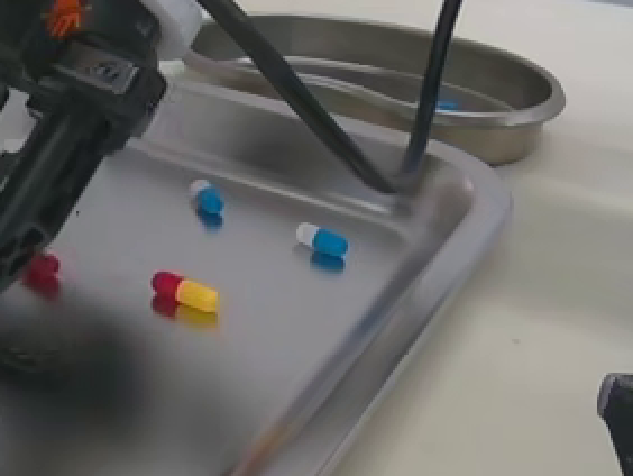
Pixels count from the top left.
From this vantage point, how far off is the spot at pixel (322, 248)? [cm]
The depth is 29.2 cm.

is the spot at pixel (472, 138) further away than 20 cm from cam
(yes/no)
Yes

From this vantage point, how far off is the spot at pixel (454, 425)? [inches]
Around 8.8 in.

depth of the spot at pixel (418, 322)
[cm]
Estimated at 22.3 cm.

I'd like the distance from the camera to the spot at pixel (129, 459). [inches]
Close to 7.8 in.

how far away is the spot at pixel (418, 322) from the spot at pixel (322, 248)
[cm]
Straight line: 7.4 cm.

